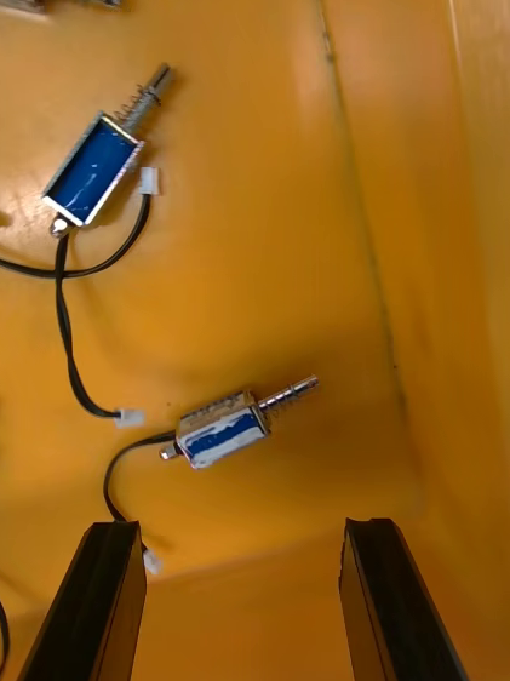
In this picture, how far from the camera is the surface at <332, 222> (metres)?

Depth: 0.16 metres.

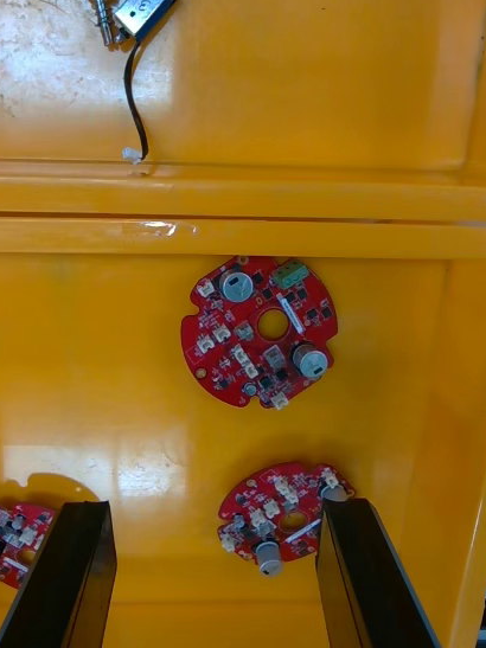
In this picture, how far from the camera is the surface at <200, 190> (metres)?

Depth: 0.19 metres.

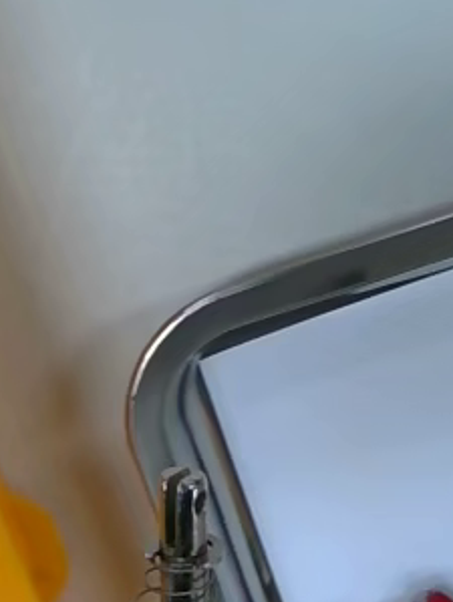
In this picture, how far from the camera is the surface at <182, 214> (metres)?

Depth: 0.24 metres.

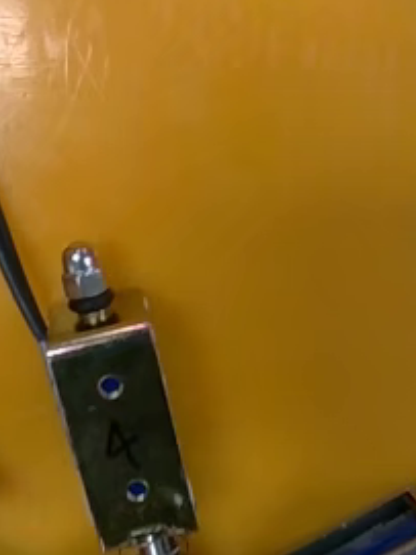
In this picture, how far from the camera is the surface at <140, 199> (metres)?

Depth: 0.11 metres.

